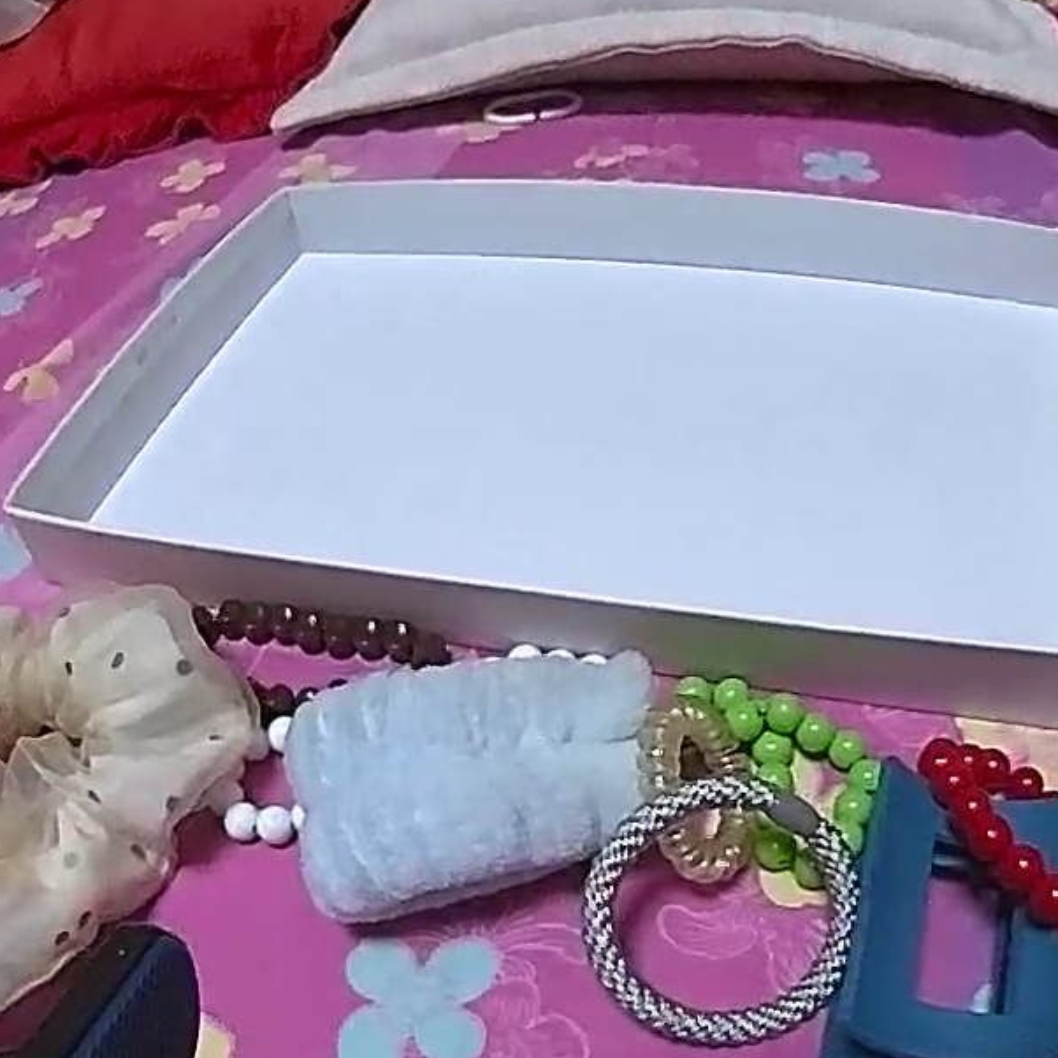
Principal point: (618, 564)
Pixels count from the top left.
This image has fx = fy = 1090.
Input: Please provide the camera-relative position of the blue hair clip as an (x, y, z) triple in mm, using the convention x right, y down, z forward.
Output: (71, 71, 223)
